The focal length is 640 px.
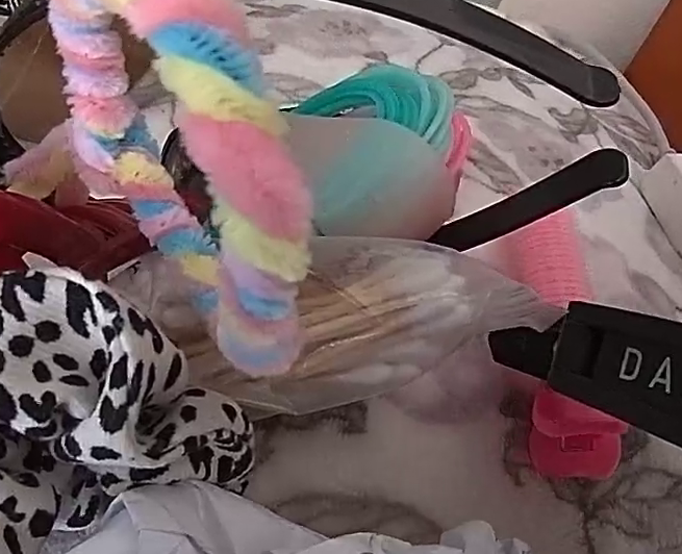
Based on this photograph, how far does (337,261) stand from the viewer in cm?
12.5

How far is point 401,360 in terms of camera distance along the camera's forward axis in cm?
12.9

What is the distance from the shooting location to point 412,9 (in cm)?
9.0

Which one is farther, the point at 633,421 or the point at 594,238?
the point at 594,238

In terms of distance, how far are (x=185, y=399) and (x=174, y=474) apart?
1.4 cm

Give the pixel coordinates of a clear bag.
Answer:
(356, 335)

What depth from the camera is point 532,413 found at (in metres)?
0.185

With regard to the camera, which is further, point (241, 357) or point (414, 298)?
point (414, 298)

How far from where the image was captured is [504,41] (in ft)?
0.308

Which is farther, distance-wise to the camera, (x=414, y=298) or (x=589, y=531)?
(x=589, y=531)

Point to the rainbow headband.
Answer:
(190,169)

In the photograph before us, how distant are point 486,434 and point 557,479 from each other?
2.5 cm

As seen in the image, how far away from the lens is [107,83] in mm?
93

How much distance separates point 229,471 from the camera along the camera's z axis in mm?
117

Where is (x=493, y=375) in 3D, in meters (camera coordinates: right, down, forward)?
(0.046, 0.029, 0.191)

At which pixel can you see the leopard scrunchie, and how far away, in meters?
(33,429), 0.090 meters

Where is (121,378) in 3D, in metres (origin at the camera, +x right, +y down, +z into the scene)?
(-0.033, 0.014, 0.091)

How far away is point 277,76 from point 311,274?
0.577 ft

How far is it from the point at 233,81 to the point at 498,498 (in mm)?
138

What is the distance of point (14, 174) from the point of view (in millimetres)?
117
